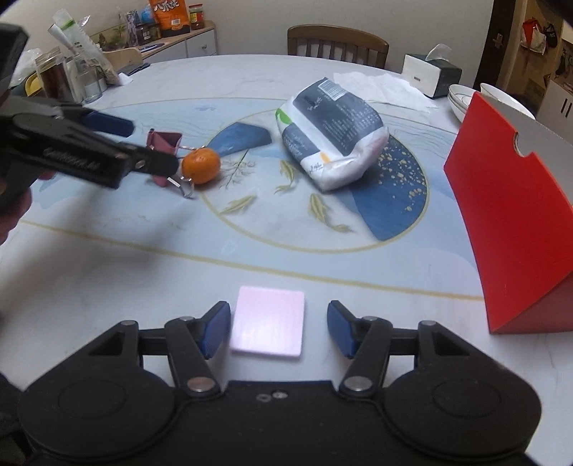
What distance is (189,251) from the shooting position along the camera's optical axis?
19.3 cm

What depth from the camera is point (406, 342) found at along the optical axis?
81 millimetres

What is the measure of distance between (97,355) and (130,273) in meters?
0.134

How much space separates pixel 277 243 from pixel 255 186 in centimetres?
6.7

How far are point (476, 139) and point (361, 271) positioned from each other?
0.582 feet

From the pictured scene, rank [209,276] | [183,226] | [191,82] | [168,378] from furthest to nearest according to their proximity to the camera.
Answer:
[191,82] > [183,226] > [209,276] > [168,378]

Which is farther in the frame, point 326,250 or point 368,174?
point 368,174

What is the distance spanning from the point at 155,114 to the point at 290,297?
35.4 centimetres

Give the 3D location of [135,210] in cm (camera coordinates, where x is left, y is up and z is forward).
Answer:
(13.4, 3.1, 21.9)

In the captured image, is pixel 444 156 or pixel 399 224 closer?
pixel 399 224

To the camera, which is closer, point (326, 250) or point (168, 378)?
point (168, 378)

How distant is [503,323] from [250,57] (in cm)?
68.0

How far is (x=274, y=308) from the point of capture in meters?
0.157

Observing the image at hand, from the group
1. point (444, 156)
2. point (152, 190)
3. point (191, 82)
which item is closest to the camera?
point (152, 190)

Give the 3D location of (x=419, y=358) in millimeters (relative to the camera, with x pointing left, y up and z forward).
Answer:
(-39, -32, 63)

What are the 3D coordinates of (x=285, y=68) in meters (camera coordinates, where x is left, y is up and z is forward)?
(-0.009, 0.359, 0.460)

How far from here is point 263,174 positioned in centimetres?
24.6

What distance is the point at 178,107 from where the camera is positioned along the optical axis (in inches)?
13.94

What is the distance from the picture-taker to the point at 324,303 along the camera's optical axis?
169mm

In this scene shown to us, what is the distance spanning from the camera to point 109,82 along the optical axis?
46.7 cm

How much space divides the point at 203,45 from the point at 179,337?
1.246 m

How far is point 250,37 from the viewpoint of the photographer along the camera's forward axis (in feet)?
3.175

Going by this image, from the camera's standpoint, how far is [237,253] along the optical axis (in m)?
0.192
